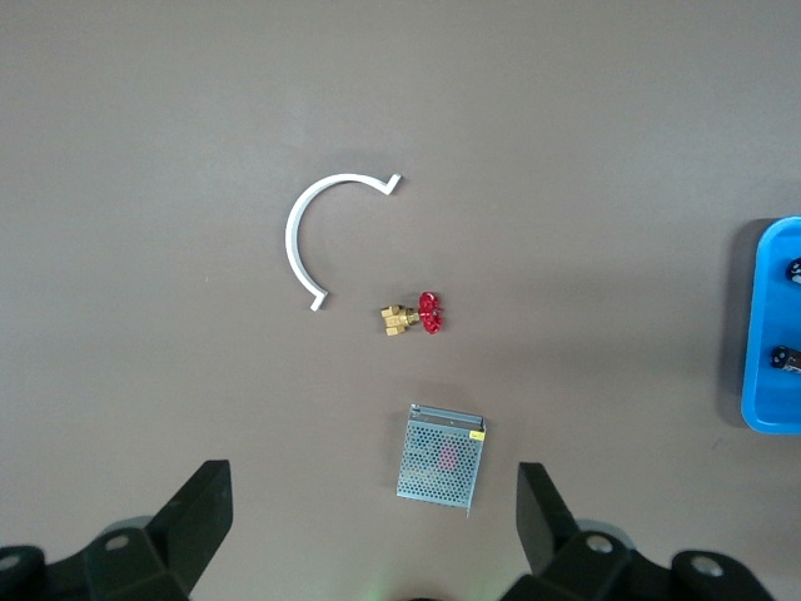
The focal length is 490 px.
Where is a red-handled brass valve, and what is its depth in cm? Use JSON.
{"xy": [398, 318], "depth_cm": 61.1}
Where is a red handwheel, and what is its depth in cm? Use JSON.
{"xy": [429, 301], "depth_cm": 59.0}
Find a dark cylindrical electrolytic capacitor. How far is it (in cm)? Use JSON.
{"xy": [780, 362], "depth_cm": 58.3}
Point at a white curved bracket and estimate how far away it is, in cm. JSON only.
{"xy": [332, 180], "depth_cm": 59.5}
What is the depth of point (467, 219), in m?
0.60
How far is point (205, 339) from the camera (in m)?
0.66
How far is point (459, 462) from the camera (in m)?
0.63
